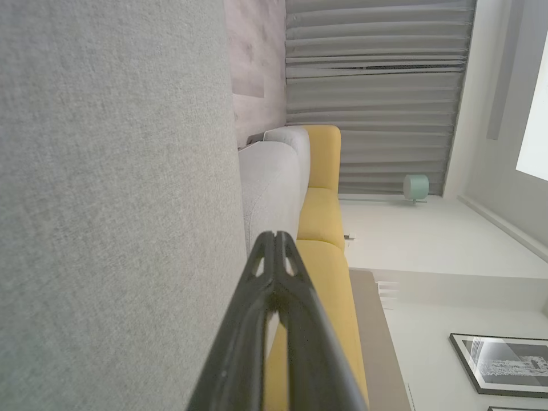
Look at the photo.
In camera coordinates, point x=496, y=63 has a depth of 2.96 meters.
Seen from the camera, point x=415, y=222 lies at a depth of 2.79 meters.
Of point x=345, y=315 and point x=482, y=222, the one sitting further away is point x=482, y=222.
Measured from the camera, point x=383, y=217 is 2.93 meters away.
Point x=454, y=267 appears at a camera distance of 1.98 meters.
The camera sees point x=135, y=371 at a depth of 0.17 meters.
